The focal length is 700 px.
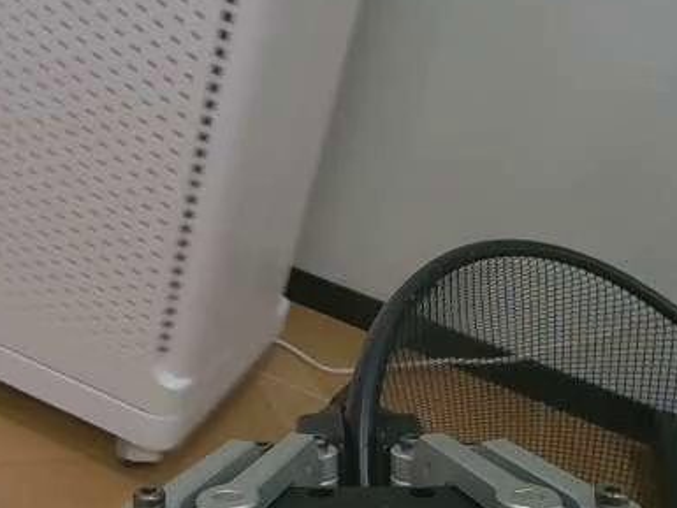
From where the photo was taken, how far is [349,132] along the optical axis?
1.084 metres

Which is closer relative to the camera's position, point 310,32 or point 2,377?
point 310,32

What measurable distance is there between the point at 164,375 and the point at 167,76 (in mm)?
281

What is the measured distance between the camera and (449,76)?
39.84 inches

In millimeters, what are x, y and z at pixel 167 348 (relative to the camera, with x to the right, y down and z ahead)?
(-163, 91, 653)

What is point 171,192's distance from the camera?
594 mm

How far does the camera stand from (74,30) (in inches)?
22.63

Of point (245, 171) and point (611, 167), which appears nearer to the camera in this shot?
point (245, 171)

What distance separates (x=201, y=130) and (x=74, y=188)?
14.1 centimetres

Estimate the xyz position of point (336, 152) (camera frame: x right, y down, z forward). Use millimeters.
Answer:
(-4, -160, 1096)

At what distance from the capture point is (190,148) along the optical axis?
578 millimetres

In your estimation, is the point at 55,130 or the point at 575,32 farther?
the point at 575,32

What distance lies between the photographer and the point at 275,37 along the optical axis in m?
0.572

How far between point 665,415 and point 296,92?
2.309 ft

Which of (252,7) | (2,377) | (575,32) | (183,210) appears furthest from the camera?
(575,32)

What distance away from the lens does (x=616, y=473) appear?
3.177 feet

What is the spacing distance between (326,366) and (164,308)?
444mm

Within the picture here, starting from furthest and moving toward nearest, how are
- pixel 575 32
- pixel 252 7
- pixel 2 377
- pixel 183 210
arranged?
pixel 575 32
pixel 2 377
pixel 183 210
pixel 252 7

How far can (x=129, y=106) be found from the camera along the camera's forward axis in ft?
1.905

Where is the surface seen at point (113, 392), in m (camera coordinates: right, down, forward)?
(-0.224, 0.138, 0.678)

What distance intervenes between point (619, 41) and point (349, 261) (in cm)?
51.1

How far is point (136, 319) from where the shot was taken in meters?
0.644

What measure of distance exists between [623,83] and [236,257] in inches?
23.62
